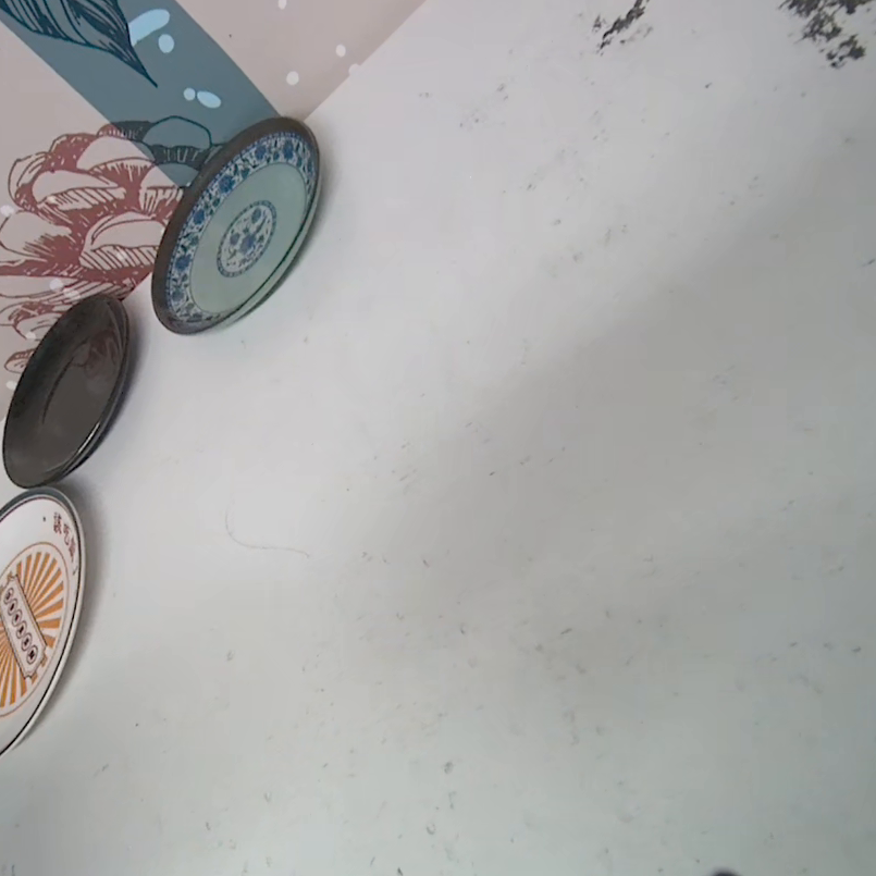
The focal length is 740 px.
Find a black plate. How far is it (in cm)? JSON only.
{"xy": [69, 390], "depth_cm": 56.8}
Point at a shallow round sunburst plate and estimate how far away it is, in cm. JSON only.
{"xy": [11, 613], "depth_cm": 51.2}
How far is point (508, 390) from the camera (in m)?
0.322
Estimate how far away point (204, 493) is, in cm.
43.0
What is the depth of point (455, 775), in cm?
27.8
